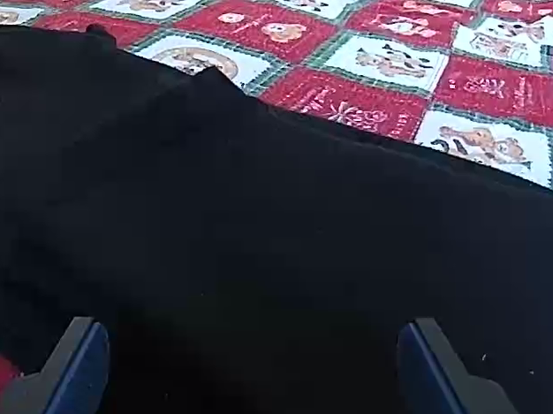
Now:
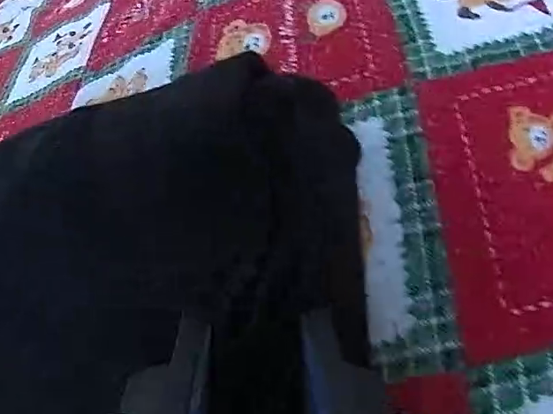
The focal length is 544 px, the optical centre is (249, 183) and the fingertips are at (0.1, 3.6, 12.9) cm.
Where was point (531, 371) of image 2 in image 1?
out of view
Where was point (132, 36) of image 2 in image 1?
[490, 104]
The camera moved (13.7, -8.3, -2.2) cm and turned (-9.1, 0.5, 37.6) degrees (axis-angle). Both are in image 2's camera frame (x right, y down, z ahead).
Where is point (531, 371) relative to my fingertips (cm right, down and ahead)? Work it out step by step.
Match in image 1: out of view, so can't triangulate
Depth by eye ~ 11.0 cm
Right of the camera ~ 6.6 cm
Down from the camera ~ 4.4 cm
From the fingertips = (right, down, depth) - fingertips = (6.6, 4.4, 11.0) - (0.1, 3.6, 12.9) = (6.5, 0.8, -1.9) cm
Is that point where the fingertips would close? no
